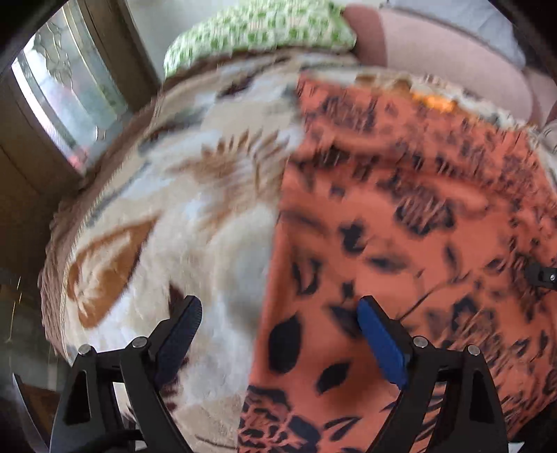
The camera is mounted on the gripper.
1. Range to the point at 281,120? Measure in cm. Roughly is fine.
The point at 281,120 sits about 23 cm away.
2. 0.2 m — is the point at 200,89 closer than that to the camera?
no
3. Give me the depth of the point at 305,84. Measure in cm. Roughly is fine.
Close to 21 cm.
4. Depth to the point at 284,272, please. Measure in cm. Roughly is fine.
That's 11 cm.
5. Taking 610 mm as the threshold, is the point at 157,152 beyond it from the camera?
no
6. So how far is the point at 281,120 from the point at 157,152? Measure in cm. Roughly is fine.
approx 18 cm
